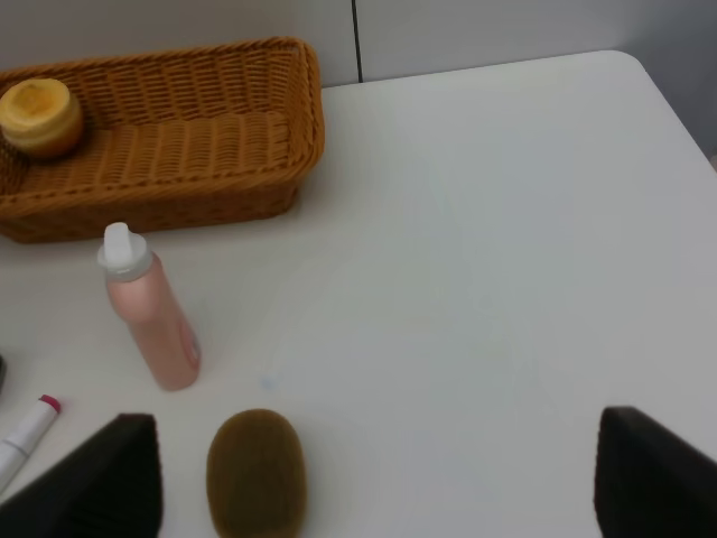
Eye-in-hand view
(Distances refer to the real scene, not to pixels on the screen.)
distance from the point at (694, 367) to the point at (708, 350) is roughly 0.017 metres
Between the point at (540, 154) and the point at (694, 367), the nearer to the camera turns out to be the point at (694, 367).
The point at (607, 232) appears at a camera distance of 0.502 metres.
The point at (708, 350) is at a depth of 0.430 metres.
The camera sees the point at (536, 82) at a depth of 0.634 metres.
